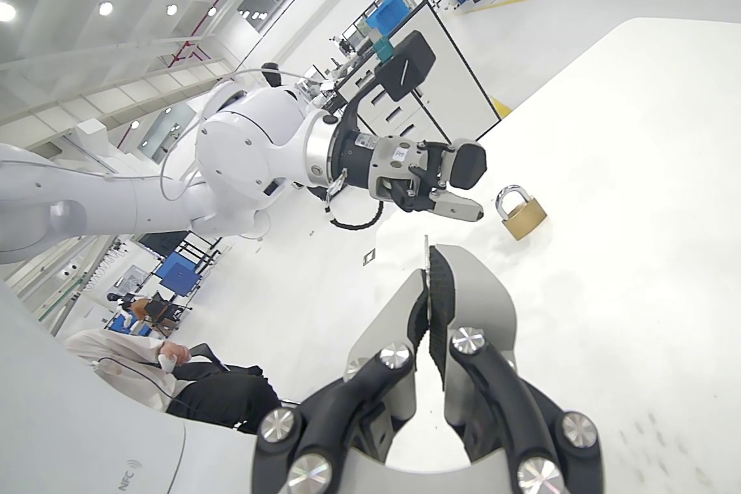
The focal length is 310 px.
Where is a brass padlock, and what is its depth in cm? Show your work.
Pixel: (528, 214)
Opposite edges: (502, 221), (533, 197)
Size in pixels = √((533 - 502)² + (221 - 197)²) = 39 px
Real size ≈ 4.3 cm
Distance = focal length · real size / size in pixels = 310 · 4.3 / 39 = 34.2 cm
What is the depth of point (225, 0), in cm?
489.3
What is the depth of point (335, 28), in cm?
517.8
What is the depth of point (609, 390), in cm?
21.2
